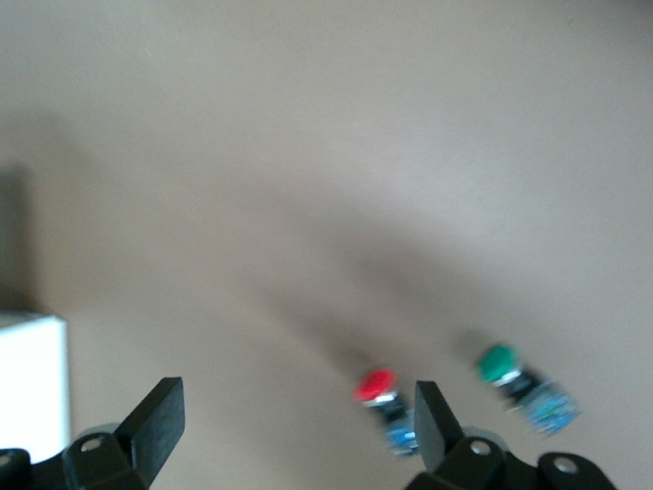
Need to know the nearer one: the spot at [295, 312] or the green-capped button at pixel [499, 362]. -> green-capped button at pixel [499, 362]
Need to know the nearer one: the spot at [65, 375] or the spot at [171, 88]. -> spot at [171, 88]
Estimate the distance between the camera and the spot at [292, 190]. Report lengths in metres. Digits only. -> 0.401
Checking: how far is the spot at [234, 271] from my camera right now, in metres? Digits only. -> 0.424
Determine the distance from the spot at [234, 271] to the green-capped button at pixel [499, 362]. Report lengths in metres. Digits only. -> 0.275
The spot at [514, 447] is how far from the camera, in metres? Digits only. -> 0.375
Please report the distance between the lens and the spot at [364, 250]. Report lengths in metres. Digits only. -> 0.390
